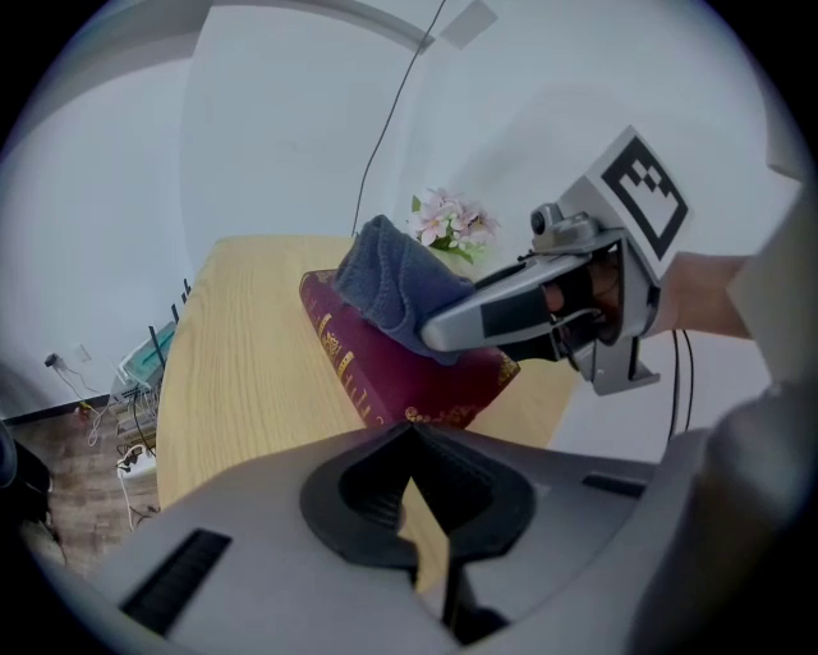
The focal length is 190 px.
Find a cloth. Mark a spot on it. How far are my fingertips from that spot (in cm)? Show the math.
Where the fingertips would meet: pixel (422, 416), depth ≈ 11.0 cm
Cloth: pixel (387, 276), depth ≈ 10.2 cm
Forward = object depth - fingertip depth = 10.2 - 11.0 = -0.8 cm
Right of the fingertips ≈ -1.9 cm
Down from the fingertips ≈ -8.1 cm
Straight-line distance = sqrt(forward^2 + right^2 + down^2) = sqrt((-0.8)^2 + (-1.9)^2 + (-8.1)^2) = 8.4 cm
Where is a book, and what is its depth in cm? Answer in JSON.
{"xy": [390, 383], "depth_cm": 13.2}
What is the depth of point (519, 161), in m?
0.343
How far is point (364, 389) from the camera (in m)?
0.129
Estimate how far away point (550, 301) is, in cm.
8.8
